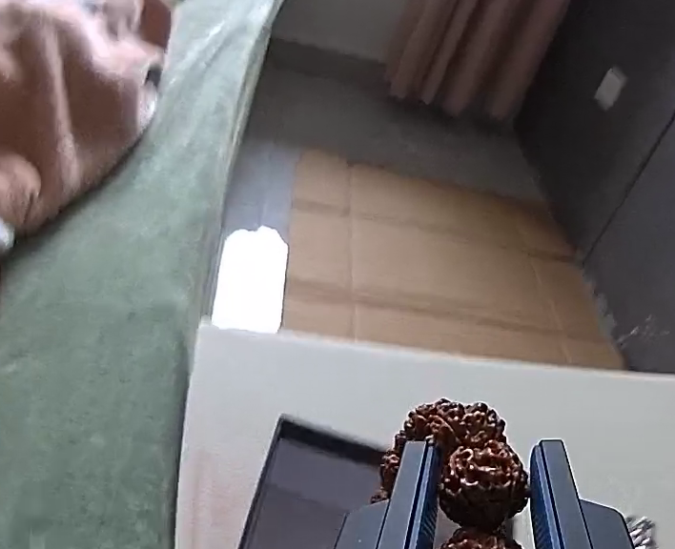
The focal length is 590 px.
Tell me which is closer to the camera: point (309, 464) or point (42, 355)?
point (309, 464)

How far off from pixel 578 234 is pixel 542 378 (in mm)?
1076

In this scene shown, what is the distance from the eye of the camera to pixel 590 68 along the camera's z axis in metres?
1.374

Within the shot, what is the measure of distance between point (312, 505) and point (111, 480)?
0.320 ft

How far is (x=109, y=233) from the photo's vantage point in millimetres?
365

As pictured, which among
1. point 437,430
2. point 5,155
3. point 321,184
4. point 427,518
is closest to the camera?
point 427,518

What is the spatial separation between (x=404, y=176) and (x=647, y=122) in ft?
1.920

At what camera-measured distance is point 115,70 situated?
0.414 metres

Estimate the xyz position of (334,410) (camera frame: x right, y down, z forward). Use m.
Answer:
(-0.003, 0.072, 0.308)

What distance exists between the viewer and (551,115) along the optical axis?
155.0 centimetres

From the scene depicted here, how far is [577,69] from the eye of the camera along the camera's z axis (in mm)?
1442

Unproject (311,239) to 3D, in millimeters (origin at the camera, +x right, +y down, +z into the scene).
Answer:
(-52, -67, 1137)

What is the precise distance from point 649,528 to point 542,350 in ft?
2.605

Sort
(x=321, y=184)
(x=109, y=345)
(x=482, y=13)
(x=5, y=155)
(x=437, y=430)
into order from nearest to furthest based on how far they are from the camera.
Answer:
1. (x=437, y=430)
2. (x=109, y=345)
3. (x=5, y=155)
4. (x=321, y=184)
5. (x=482, y=13)

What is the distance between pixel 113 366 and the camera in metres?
0.293

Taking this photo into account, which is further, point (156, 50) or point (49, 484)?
point (156, 50)

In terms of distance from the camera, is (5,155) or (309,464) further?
(5,155)

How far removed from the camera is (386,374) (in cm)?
33.5

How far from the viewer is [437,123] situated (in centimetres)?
167.2

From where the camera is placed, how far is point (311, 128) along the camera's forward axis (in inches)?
57.58

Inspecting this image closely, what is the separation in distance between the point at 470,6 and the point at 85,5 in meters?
1.198

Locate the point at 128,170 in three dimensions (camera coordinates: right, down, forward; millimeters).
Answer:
(-160, -78, 419)

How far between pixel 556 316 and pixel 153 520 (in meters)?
1.039
